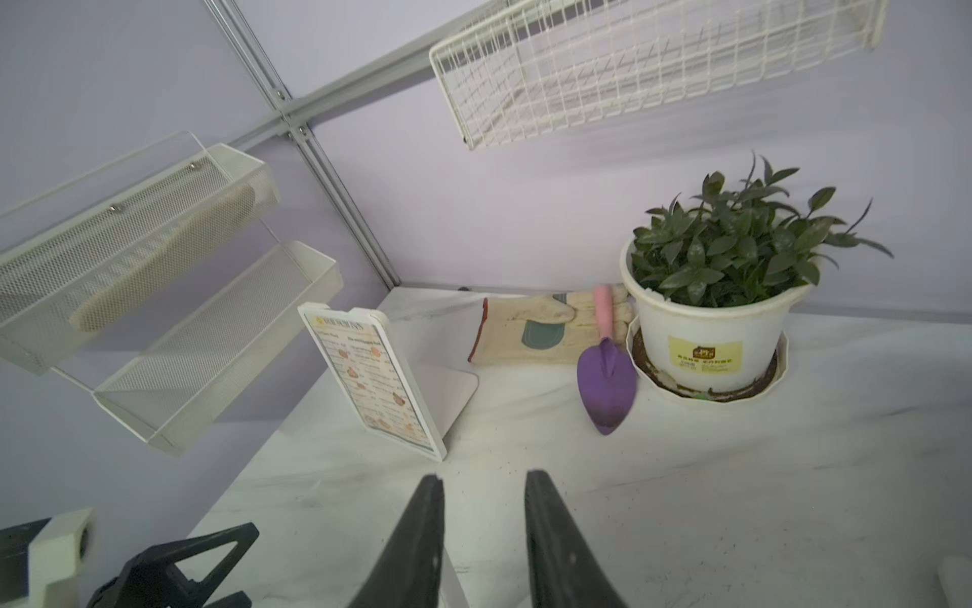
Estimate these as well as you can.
Q: Does a leftward nudge carry the potted plant toward the centre or away from the centre of the image?
A: Toward the centre
Q: Suppose the robot wants the potted plant to leave its view as fast as possible. Should it rotate the camera right or left?
A: Left
Q: Considering only the purple trowel and the potted plant, is the purple trowel in the background or the foreground?
A: The background
Q: Scanning the photo from top to bottom, do you reach the purple trowel after the potted plant?
A: Yes
